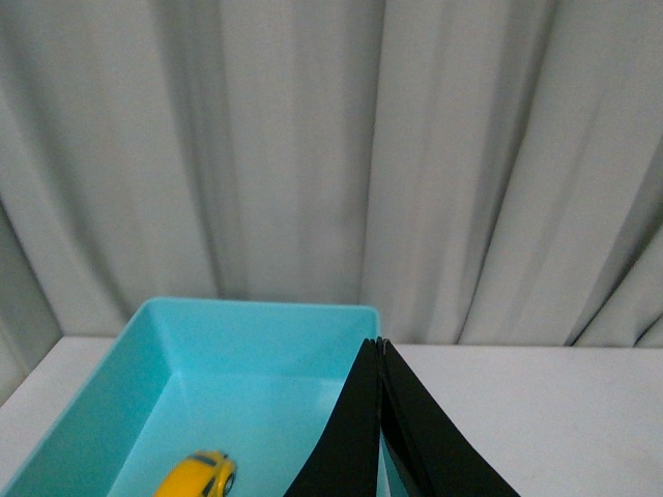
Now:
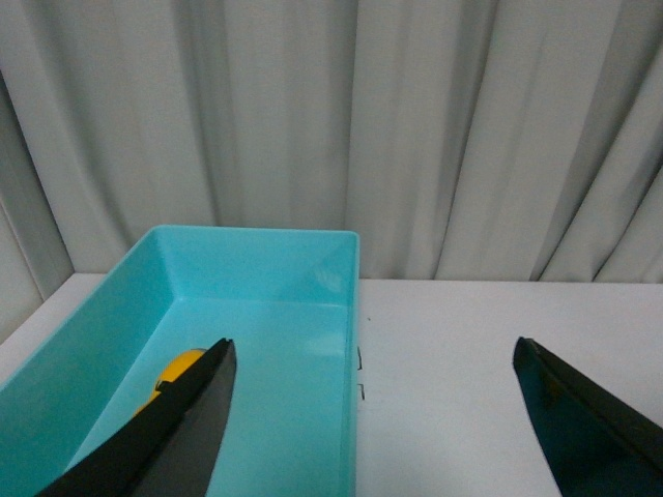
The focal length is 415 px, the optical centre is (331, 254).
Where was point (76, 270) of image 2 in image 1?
[64, 334]
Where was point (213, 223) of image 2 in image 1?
[214, 289]
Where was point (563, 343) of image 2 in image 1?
[612, 431]
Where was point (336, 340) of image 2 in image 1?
hidden
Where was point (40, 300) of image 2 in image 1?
[23, 376]
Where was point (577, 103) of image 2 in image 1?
[633, 164]
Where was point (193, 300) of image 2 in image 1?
[192, 374]
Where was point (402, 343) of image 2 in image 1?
hidden
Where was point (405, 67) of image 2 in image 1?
[435, 126]
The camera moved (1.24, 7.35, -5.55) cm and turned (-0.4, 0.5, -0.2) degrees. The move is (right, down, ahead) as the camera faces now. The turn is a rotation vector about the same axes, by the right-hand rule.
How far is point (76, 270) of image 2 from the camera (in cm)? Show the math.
Same point in image 1: (64, 334)
Lens distortion: small
Without the rotation = (64, 334) rotated by (0.4, -0.5, 0.2) degrees = (59, 331)
Shift in y = 331 - 270 = 61 px
Pixels from centre = 331 - 254 = 77 px
Depth = (focal length × move down - pixels from centre × move ahead) / shift = (415 × 7.35 - 77 × (-5.55)) / 61 = (3050.25 - (-427.35)) / 61 = 3477.6 / 61 = 57.0 cm
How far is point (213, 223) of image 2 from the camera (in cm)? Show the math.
Same point in image 1: (214, 289)
Lens distortion: small
Without the rotation = (214, 289) rotated by (0.4, -0.5, 0.2) degrees = (210, 286)
Shift in y = 286 - 223 = 63 px
Pixels from centre = 286 - 254 = 32 px
Depth = (focal length × move down - pixels from centre × move ahead) / shift = (415 × 7.35 - 32 × (-5.55)) / 63 = (3050.25 - (-177.6)) / 63 = 3227.85 / 63 = 51.2 cm
